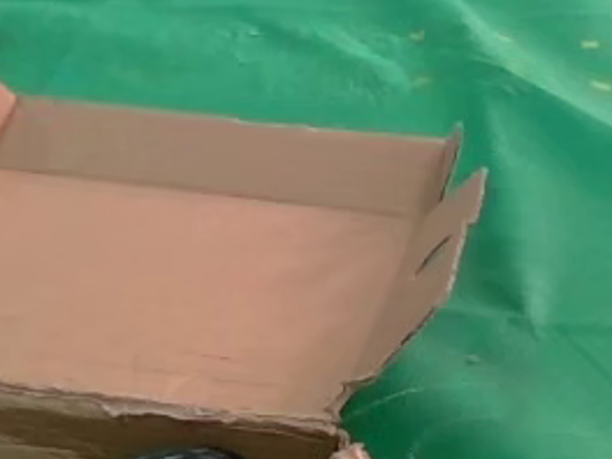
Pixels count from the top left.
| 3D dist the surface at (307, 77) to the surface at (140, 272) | 211 mm |
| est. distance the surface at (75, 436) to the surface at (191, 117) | 213 mm |
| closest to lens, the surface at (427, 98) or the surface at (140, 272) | the surface at (140, 272) |
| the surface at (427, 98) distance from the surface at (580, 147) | 93 mm |
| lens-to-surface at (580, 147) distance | 458 mm |
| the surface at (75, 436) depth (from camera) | 284 mm |
